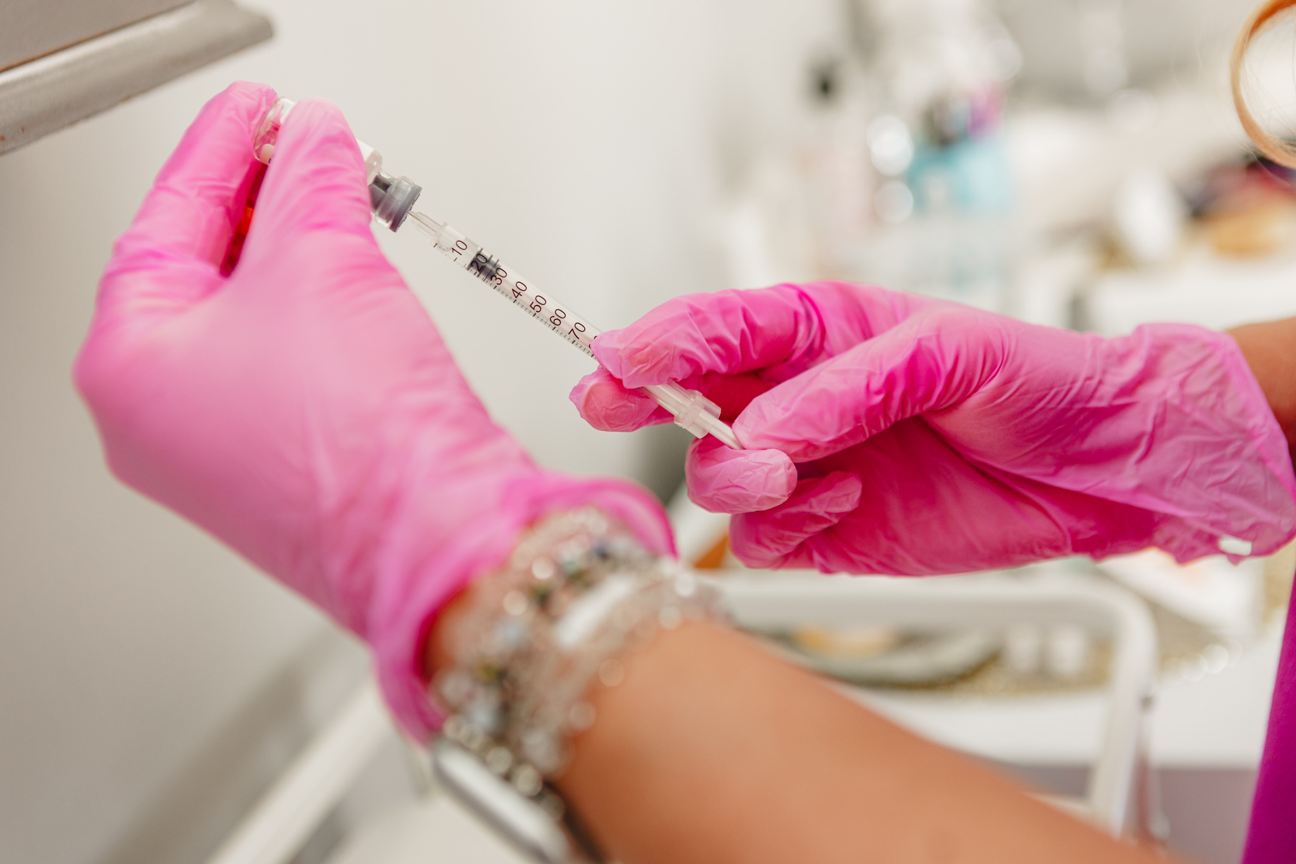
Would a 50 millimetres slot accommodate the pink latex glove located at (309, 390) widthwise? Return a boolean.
false
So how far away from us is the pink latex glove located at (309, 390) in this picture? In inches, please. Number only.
13.9
